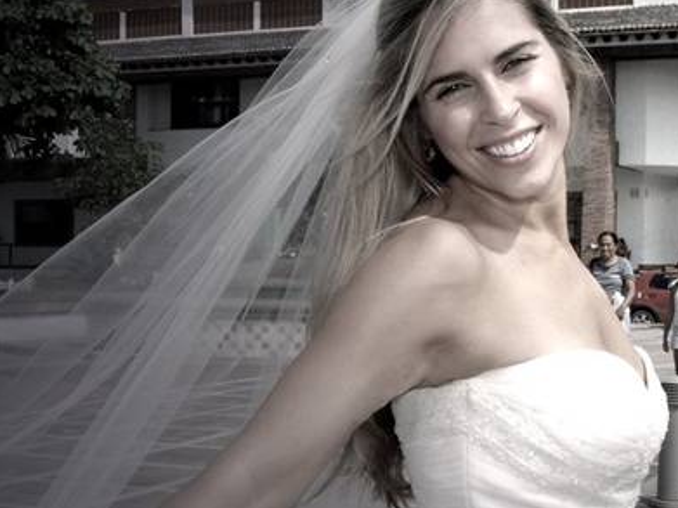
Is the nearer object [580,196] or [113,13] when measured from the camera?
[580,196]

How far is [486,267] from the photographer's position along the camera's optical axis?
1.60m

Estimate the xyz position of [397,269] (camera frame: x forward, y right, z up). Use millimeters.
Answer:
(1524, 70, -19)

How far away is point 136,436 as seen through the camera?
1.84m

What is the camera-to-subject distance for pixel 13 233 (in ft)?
120

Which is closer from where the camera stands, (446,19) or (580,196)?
(446,19)

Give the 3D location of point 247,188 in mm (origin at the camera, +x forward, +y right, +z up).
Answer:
(2035, -145, 104)

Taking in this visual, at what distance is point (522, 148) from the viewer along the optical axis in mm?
1692

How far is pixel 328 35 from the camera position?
2140 millimetres

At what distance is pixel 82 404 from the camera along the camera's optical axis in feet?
6.13

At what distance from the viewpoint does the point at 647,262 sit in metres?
30.8

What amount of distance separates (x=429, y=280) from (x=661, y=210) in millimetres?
30735

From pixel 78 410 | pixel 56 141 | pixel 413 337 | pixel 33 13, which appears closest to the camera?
pixel 413 337

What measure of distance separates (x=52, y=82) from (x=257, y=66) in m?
6.70

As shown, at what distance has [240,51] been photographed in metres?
32.9

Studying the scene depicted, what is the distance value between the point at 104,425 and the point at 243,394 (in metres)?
0.28

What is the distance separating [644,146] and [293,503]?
29.2 metres

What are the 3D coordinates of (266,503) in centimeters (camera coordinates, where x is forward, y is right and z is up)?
(141, -8, -27)

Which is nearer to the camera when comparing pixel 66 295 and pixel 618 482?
pixel 618 482

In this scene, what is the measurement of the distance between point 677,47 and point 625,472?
2845cm

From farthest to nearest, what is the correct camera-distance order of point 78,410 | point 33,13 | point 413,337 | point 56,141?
point 56,141
point 33,13
point 78,410
point 413,337

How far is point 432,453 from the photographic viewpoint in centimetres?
160

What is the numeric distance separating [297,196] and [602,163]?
2733 centimetres
